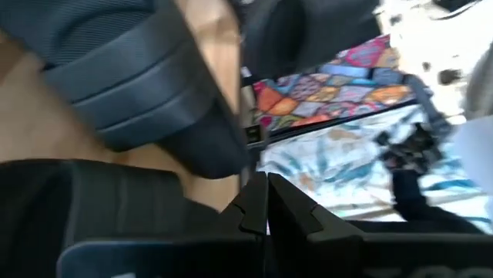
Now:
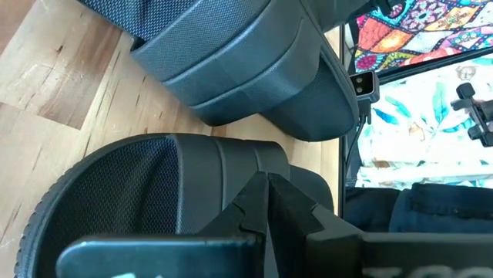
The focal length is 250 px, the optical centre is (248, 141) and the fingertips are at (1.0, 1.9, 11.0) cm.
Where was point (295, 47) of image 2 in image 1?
[195, 87]
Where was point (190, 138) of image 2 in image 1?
[90, 163]
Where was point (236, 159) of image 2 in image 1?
[135, 182]
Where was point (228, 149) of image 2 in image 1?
[128, 175]
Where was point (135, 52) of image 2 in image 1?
[46, 72]
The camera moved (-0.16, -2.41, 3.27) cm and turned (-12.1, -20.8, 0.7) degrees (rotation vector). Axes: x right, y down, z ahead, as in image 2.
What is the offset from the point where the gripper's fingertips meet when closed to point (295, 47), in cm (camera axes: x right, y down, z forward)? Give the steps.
Same point in image 1: (195, 87)
Lens distortion: small
With the camera's turn undone = (195, 87) rotated by (12.1, 20.8, -0.7) degrees = (286, 29)
Shift in y = 29 − 47 = -18 px
Pixels from centre = 29 − 141 = -112 px
Depth = (focal length × move down − pixels from centre × move ahead) / shift = (250 × (-2.41) − (-112) × 3.27) / (-18) = (-602.5 − (-366.24)) / (-18) = -236.26 / (-18) = 13.1 cm
Right of the camera = (x − centre x) × depth / focal length = (295 − 248) × 13.1 / 250 = 2.5 cm
Down from the camera = (y − centre y) × depth / focal length = (47 − 141) × 13.1 / 250 = -4.9 cm
Offset = (right, down, depth) − fingertips = (2.5, -4.9, 13.1) − (1.0, 1.9, 11.0) = (1.5, -6.8, 2.1) cm
Would the fingertips close on that exact spot? no
